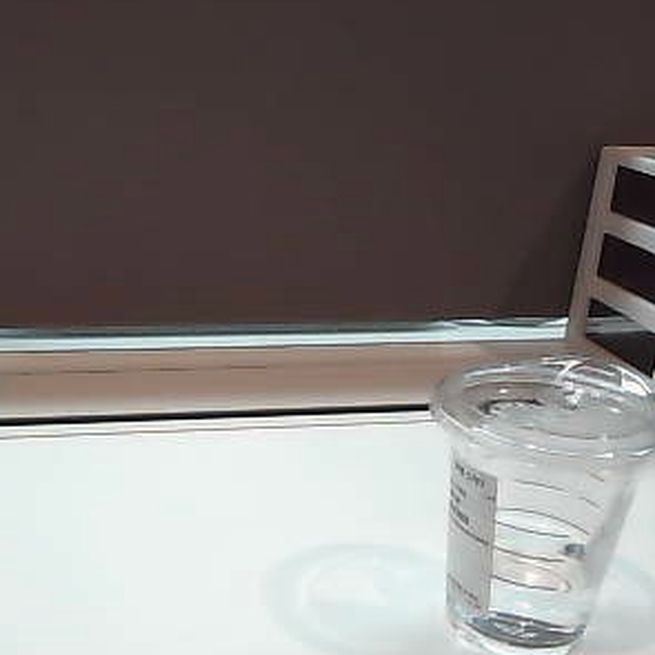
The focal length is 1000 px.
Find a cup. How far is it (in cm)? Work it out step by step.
Pixel: (549, 511)
Edges: (551, 354), (571, 649)
Size in pixels = √((571 − 551)² + (649 − 354)²) = 296 px
Real size ≈ 12.6 cm
Distance from the camera = focal length × real size ÷ size in pixels = 1000 × 12.6 ÷ 296 = 42.6 cm
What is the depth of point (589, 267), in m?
0.775
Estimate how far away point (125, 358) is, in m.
0.739
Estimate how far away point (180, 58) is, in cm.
66.9
